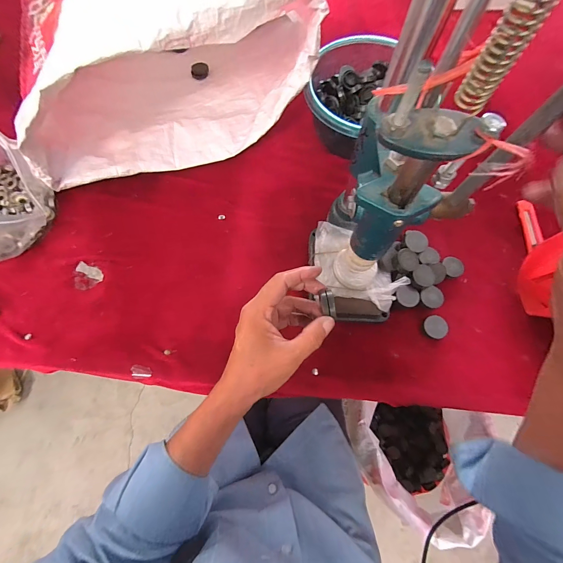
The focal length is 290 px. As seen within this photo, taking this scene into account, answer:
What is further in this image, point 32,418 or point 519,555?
point 32,418

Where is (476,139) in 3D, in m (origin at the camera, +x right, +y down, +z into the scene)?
(0.124, -0.090, 0.185)

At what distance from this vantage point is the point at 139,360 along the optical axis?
403 mm

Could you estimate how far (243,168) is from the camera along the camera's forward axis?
0.50 m

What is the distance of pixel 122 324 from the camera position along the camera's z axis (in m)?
0.42

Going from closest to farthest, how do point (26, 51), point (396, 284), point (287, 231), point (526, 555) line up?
point (526, 555) < point (396, 284) < point (287, 231) < point (26, 51)

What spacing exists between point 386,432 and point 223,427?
61.3cm

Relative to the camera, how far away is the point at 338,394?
40.0cm

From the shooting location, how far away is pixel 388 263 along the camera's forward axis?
1.328ft

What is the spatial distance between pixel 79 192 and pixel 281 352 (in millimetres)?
445

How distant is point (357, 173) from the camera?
1.162 ft

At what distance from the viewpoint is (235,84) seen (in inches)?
22.66

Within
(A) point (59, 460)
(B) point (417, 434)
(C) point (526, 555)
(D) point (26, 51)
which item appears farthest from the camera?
(A) point (59, 460)

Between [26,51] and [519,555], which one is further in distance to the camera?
[26,51]

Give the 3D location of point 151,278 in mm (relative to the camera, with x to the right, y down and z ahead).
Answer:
(-199, -5, 446)

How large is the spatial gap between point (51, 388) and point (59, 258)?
90.2cm

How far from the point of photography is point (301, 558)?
0.30 metres

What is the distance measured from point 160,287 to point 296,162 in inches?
11.96

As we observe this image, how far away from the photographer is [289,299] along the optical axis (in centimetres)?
32.7

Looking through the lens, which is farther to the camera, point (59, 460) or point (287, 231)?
point (59, 460)

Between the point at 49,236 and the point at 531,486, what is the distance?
65.7cm

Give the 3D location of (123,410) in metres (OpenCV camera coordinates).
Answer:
(-0.561, 0.457, 1.030)

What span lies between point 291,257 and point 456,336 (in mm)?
258
